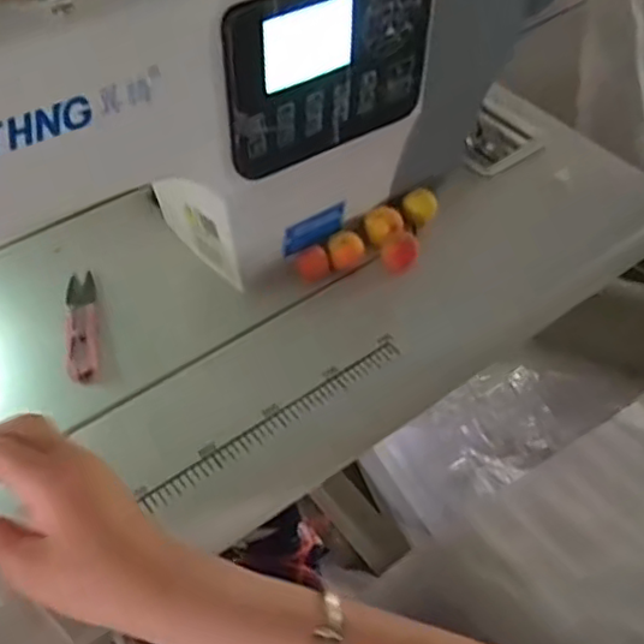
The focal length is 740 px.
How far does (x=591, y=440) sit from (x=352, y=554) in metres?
0.44

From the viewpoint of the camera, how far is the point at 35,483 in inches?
13.66

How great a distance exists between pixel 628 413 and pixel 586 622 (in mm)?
291

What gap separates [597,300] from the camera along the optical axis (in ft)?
3.72

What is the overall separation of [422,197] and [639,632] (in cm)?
44.9

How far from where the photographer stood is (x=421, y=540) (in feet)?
3.61

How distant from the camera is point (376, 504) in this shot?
3.806 feet

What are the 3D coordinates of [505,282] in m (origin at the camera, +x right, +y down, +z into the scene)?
(0.160, -0.033, 0.666)

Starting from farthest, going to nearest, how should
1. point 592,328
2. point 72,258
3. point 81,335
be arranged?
point 592,328
point 72,258
point 81,335

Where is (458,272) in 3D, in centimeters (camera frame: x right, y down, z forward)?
(11.9, -4.3, 66.5)

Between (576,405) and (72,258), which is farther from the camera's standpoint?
(576,405)

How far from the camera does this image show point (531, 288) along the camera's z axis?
0.66 metres

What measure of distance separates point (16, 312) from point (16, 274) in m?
0.03

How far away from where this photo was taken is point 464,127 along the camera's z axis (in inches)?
25.61

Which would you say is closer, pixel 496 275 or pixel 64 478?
pixel 64 478

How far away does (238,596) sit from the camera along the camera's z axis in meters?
0.34

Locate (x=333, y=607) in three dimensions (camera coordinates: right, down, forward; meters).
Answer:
(0.006, 0.140, 0.353)

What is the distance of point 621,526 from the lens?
0.78 metres

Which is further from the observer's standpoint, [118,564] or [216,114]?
[216,114]

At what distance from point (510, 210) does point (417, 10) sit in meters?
0.24

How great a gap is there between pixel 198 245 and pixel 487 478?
1.604 feet

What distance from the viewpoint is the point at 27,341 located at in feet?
1.65

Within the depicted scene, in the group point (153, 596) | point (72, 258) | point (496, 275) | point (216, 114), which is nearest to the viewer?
point (153, 596)
